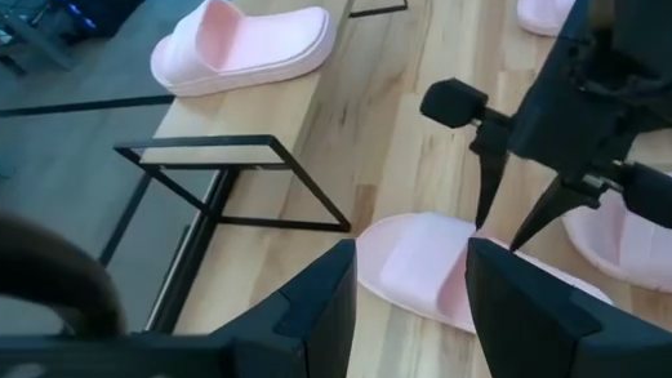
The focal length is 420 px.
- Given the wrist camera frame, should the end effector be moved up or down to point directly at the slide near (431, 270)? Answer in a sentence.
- To aim directly at the slide near (431, 270), the end effector must shift, in its own camera frame, down.
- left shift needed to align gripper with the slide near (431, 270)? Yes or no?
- no
